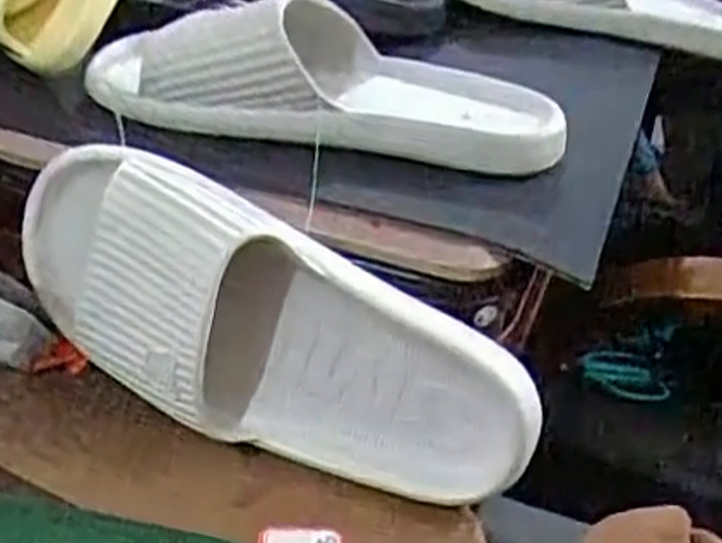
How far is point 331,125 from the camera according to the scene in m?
0.531

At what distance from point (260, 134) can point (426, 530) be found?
0.717 ft

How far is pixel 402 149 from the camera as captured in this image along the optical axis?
1.777ft

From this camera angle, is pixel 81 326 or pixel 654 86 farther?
pixel 654 86

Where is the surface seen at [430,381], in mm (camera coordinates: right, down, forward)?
(32, 50, 467)

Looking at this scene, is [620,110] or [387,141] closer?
[387,141]

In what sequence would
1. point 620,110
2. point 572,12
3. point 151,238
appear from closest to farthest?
point 151,238 < point 572,12 < point 620,110

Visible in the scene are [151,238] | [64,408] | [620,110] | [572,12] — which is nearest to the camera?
[151,238]

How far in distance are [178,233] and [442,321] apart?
0.125 m

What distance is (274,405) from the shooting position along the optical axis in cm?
48.4

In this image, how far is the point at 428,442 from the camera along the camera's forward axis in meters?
0.473

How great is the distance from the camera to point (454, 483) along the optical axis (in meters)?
0.473

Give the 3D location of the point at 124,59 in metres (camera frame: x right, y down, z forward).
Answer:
(-0.125, -0.112, 0.549)

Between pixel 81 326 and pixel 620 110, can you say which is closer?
pixel 81 326

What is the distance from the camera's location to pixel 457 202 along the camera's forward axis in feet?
1.688

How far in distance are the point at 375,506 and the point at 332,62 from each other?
25.6 cm

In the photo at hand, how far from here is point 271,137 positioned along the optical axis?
21.29 inches

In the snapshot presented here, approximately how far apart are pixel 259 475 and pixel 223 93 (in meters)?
0.192

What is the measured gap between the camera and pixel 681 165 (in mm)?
1004

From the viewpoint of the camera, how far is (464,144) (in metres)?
0.532

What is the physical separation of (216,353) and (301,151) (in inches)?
4.86

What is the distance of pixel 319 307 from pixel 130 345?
90 millimetres

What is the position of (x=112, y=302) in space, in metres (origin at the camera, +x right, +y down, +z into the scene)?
(-0.116, 0.014, 0.482)
